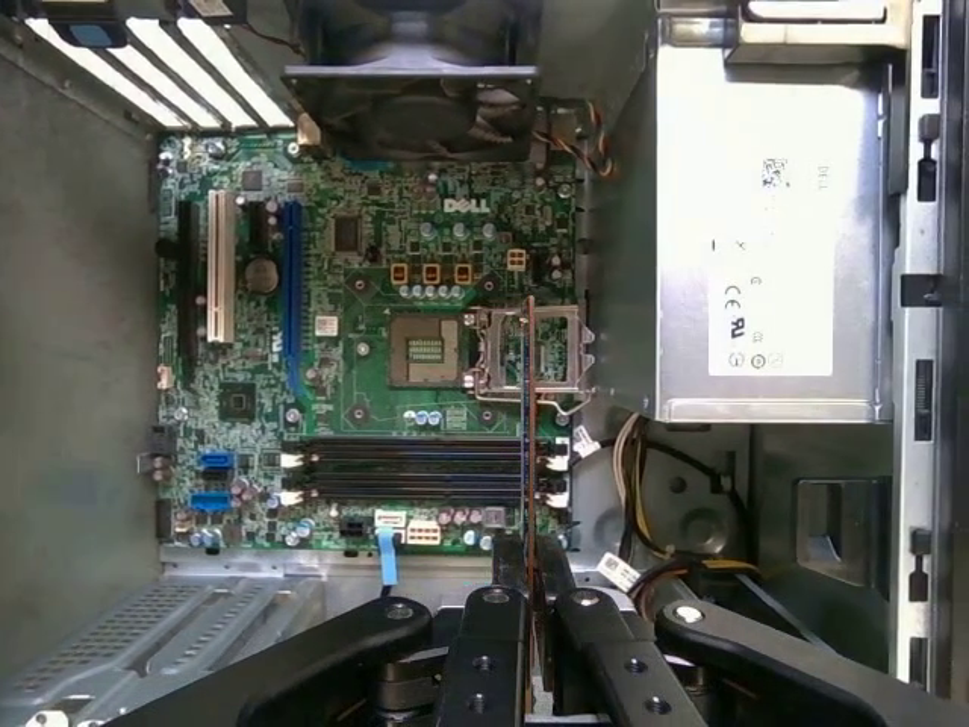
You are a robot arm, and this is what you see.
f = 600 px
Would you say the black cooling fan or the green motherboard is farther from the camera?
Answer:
The green motherboard is more distant.
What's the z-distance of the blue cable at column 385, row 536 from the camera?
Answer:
330 mm.
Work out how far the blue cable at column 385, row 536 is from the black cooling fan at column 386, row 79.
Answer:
Looks like 230 mm.
